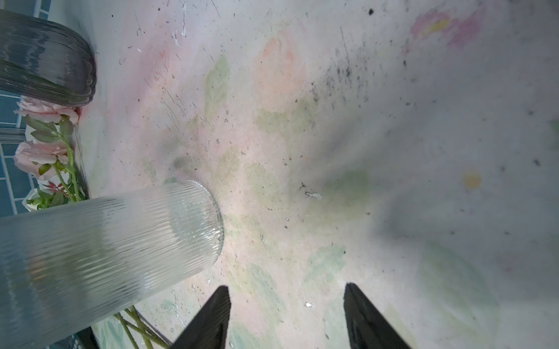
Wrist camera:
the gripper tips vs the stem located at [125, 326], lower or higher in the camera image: Higher.
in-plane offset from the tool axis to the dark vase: Left: 0.319 metres / up: 0.101 metres.
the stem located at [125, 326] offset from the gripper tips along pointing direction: 0.106 metres.
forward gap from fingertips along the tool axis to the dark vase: 0.239 metres.
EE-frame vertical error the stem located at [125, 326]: Down: 0.223 metres.
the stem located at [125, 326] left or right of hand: Left.
